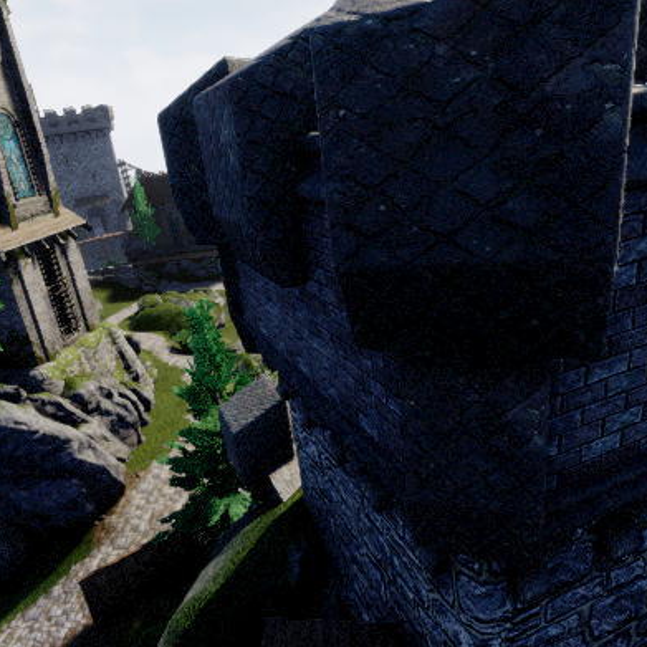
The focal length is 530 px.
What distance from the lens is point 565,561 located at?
483 cm

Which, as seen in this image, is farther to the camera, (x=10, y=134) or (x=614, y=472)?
(x=10, y=134)

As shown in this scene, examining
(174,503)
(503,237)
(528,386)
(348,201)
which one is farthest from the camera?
(174,503)

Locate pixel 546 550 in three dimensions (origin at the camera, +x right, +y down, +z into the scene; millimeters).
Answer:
(1687, 1734, 4102)

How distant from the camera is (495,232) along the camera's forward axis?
2621 mm

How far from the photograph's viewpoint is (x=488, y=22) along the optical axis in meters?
2.33

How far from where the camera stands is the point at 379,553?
6.49 m

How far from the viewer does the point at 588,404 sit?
3593mm

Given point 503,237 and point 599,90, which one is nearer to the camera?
point 599,90

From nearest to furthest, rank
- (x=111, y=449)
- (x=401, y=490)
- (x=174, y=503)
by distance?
(x=401, y=490)
(x=174, y=503)
(x=111, y=449)

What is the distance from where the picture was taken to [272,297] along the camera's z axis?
6362 mm

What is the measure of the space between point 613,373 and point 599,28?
219cm

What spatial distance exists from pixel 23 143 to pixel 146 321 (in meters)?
20.2

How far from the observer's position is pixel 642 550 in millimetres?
5284

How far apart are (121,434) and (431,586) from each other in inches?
916

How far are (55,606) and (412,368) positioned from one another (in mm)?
22398

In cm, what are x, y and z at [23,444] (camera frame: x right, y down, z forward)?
(-1181, 476, 1988)

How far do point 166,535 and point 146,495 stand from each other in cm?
547

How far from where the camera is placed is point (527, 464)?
3.41m

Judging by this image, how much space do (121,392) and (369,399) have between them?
2645 centimetres

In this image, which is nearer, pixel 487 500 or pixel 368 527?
pixel 487 500

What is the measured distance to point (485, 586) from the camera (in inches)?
179

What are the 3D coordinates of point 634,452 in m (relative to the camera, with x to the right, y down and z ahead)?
(2.22, 0.94, 3.95)
